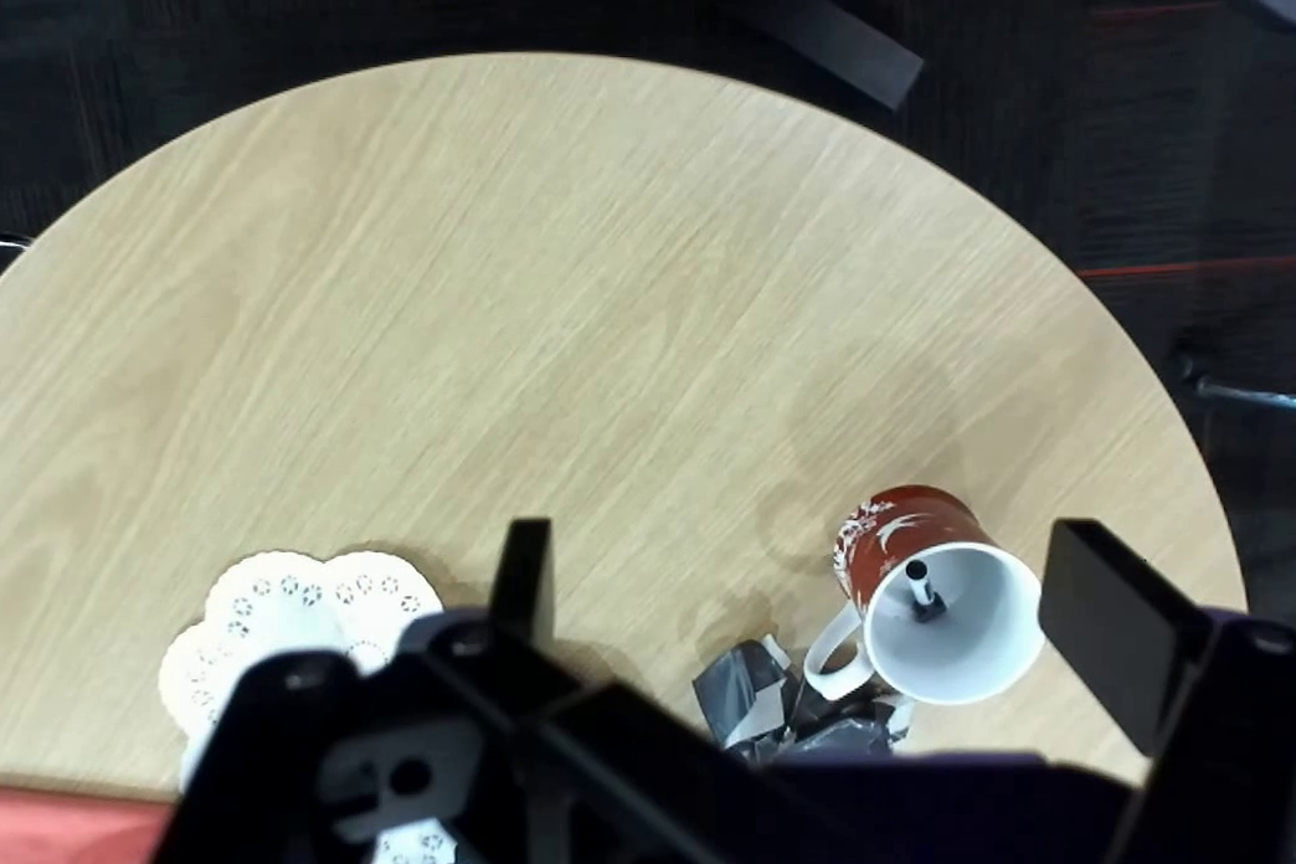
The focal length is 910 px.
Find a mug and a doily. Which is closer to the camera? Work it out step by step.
Mug: pixel (956, 656), depth ≈ 50.5 cm
Doily: pixel (288, 603), depth ≈ 56.8 cm
Comparison: 50.5 < 56.8
Closer: mug
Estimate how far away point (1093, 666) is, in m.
0.14
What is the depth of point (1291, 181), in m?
1.18
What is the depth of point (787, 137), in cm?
49.1
